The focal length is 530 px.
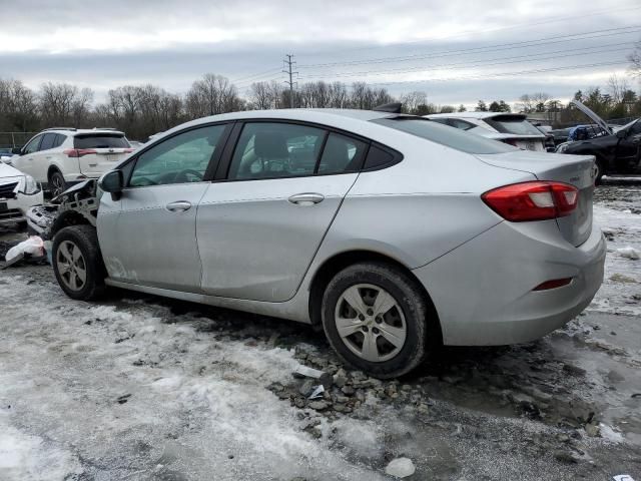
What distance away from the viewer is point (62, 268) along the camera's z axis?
4.88 meters

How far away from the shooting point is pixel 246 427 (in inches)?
109

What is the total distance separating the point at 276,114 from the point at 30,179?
6.02 meters

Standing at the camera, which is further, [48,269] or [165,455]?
[48,269]

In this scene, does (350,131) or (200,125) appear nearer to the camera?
(350,131)

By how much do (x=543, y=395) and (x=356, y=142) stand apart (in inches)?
71.1

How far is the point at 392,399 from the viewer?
9.82 feet

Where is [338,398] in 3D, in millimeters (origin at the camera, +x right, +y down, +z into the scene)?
(98, 886, 3002)

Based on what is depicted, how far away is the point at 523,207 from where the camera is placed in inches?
104

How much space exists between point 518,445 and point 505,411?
31cm

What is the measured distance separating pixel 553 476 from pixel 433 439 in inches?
21.8

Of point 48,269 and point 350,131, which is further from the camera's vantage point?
point 48,269

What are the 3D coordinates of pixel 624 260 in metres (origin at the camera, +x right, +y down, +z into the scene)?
(3.25, 0.21, 5.71)

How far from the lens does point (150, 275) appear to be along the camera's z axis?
4195 mm

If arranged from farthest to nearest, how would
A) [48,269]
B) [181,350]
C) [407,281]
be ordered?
[48,269] > [181,350] > [407,281]

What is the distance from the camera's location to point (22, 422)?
9.30 ft

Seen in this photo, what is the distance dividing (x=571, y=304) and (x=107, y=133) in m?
12.6

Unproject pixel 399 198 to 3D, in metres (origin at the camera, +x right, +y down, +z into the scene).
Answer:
(0.43, -0.23, 2.90)

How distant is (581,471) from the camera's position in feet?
7.78

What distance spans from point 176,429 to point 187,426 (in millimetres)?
57

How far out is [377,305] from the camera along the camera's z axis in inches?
120

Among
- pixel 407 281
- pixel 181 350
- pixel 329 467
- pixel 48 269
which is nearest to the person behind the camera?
pixel 329 467

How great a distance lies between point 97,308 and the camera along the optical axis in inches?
181
